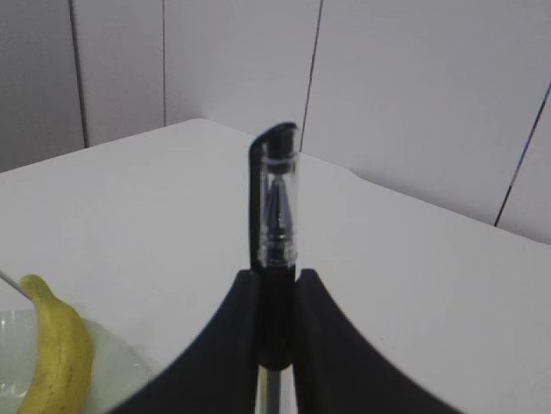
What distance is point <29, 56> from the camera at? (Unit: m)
approximately 1.165 m
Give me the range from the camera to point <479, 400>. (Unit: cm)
approximately 41.7 cm
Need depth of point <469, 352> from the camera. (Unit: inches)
approximately 18.6 in
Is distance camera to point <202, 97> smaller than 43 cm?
no
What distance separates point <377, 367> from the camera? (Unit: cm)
approximately 7.4 cm
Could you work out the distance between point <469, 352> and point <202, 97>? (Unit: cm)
approximately 79.2 cm
